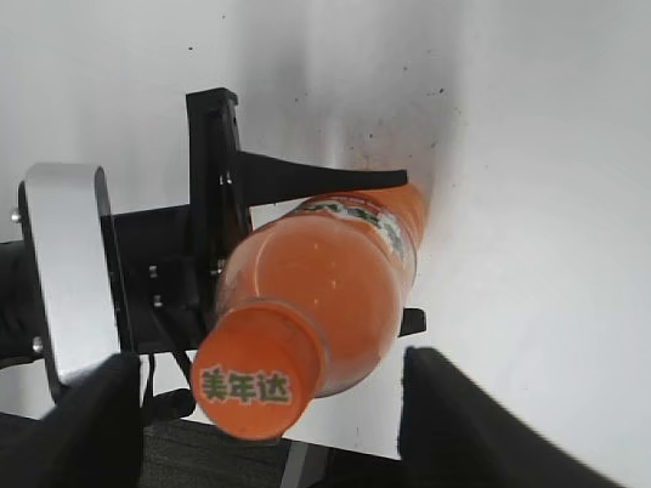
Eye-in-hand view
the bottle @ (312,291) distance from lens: 165 mm.
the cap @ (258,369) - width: 29 mm.
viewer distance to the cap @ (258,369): 137 mm.
